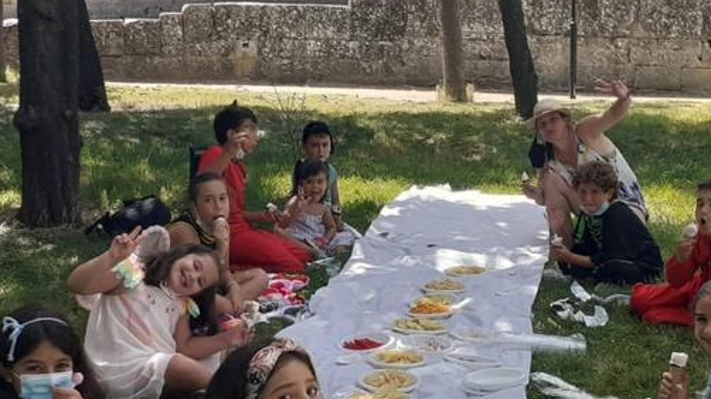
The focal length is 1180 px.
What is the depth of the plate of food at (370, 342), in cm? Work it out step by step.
Opposite edges: (341, 346), (392, 338)
Physical size ≈ 25.8 cm
Size in pixels = √((392 - 341)² + (346 - 338)²) = 52 px
Depth = focal length × physical size / size in pixels = 1180 × 25.8 / 52 = 585.5 cm
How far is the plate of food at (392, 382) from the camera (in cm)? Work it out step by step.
Opposite edges: (361, 379), (416, 382)
Physical size ≈ 24.8 cm
Size in pixels = √((416 - 361)² + (382 - 379)²) = 55 px
Depth = focal length × physical size / size in pixels = 1180 × 24.8 / 55 = 532.1 cm
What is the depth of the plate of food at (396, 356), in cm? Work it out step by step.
Opposite edges: (369, 356), (424, 358)
Physical size ≈ 25.8 cm
Size in pixels = √((424 - 369)² + (358 - 356)²) = 55 px
Depth = focal length × physical size / size in pixels = 1180 × 25.8 / 55 = 553.5 cm
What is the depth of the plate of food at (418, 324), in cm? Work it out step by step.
Opposite edges: (390, 325), (445, 325)
Physical size ≈ 28.6 cm
Size in pixels = 445 - 390 = 55 px
Depth = focal length × physical size / size in pixels = 1180 × 28.6 / 55 = 613.6 cm
